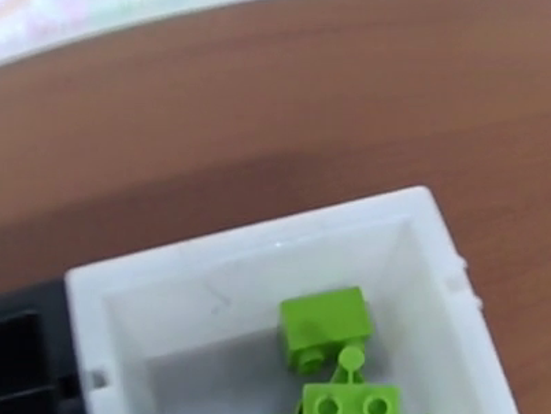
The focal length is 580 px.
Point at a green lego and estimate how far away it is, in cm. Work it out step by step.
Location: (320, 324)
Opposite edges: (284, 340), (370, 322)
Span in pixels = √((370 - 284)² + (340 - 322)²) = 88 px
Actual span ≈ 3.2 cm
Depth = focal length × actual span / span in pixels = 580 × 3.2 / 88 = 21.1 cm
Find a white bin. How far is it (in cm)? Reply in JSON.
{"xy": [176, 324], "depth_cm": 20.2}
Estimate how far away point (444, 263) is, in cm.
17.3
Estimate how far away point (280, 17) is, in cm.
31.3
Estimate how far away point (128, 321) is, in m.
0.186
